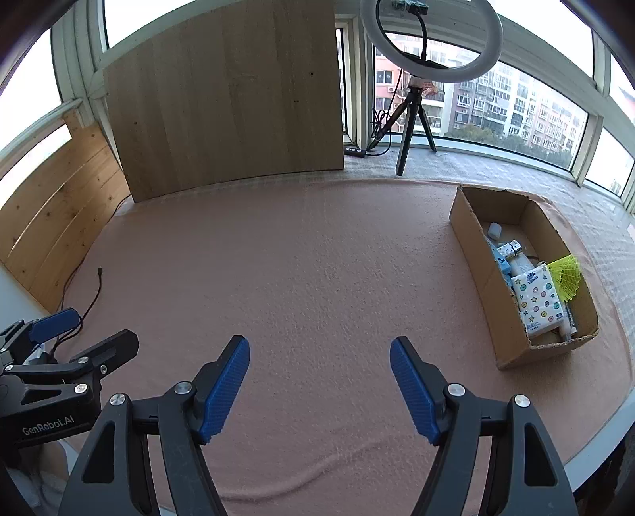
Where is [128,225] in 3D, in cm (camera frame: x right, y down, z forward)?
(-44.9, -11.9, 44.1)

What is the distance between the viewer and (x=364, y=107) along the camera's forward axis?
1.438ft

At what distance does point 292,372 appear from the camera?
0.762 feet

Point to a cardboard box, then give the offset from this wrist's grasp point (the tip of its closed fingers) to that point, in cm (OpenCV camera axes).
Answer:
[472,254], offset (20.3, -6.5, 14.9)

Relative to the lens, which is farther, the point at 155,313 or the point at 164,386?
the point at 155,313

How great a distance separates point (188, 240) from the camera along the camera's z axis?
14.69 inches

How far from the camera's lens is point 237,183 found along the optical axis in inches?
18.68

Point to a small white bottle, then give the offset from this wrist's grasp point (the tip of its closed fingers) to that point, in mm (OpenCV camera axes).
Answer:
(494, 230), offset (275, -107, 179)

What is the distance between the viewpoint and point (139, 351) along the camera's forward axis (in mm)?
251

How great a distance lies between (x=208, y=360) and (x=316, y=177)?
0.378 m

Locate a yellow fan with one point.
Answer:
(566,278)

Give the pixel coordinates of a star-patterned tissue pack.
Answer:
[536, 302]

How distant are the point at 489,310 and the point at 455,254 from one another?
102mm

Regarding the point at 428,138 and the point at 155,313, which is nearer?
the point at 155,313

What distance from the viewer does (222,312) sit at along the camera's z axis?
0.282 meters

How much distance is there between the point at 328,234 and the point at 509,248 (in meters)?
0.266

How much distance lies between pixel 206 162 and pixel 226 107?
130 millimetres

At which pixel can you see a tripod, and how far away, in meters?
(414, 97), 0.372 meters

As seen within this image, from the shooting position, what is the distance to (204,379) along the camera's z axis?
7.4 cm

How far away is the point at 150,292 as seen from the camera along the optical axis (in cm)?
31.2

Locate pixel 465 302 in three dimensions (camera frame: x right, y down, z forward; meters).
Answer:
(0.181, 0.033, 0.261)

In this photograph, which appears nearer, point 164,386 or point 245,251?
point 164,386
